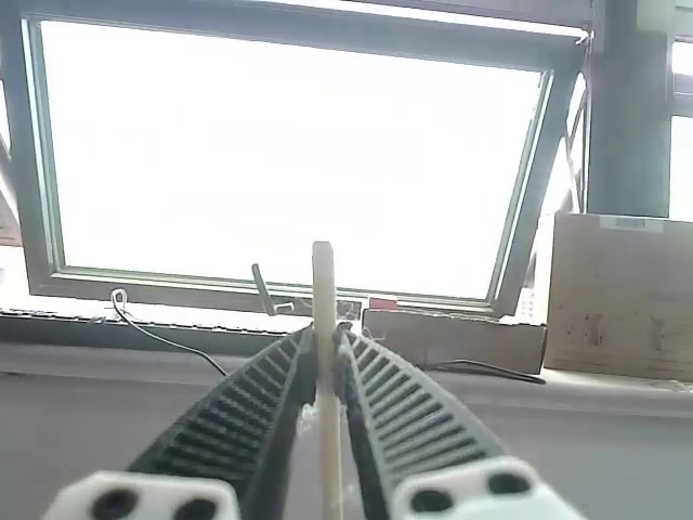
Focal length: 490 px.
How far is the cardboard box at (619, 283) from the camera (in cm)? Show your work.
Real size ~ 18.2 cm
Edges: (618, 375), (621, 216)
Size in pixels = sqrt((621 - 618)**2 + (375 - 216)**2) = 159 px
Distance = focal length * real size / size in pixels = 490 * 18.2 / 159 = 56.1 cm
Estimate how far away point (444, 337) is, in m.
0.49
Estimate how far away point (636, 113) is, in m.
0.70
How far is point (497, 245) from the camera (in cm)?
85.0
